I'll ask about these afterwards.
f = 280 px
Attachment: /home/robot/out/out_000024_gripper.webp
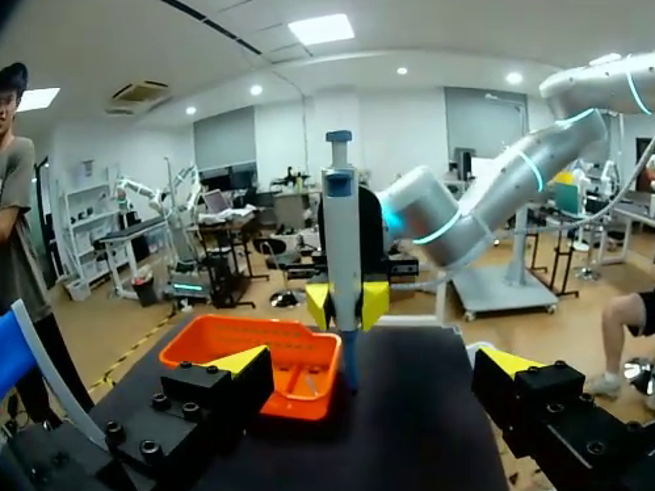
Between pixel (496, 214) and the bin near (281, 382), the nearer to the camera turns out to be pixel (496, 214).
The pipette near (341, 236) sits 0.2 metres from the camera.
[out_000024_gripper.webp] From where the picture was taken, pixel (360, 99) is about 4.5 metres away.
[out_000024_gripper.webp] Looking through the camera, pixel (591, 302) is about 1.5 metres away.
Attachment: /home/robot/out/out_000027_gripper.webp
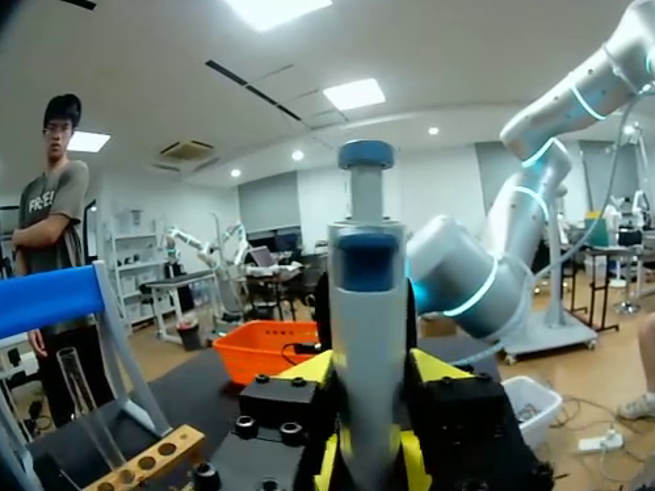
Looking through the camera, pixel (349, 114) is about 3.5 metres away.
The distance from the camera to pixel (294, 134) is 4.0 metres.
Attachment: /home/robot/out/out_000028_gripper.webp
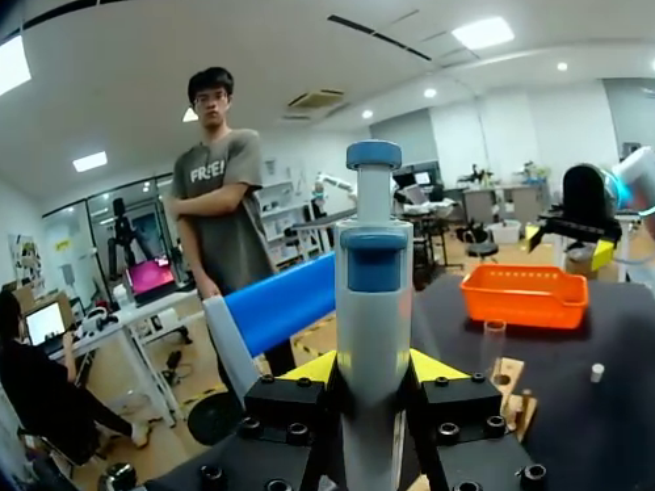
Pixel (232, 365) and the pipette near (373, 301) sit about 0.2 metres from each other.
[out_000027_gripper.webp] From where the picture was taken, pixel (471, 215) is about 4.6 metres away.
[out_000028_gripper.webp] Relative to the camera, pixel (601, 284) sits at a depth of 0.5 metres.
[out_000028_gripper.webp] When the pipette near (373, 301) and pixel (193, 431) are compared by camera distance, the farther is pixel (193, 431).
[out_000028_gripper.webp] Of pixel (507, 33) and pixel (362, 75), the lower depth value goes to pixel (507, 33).
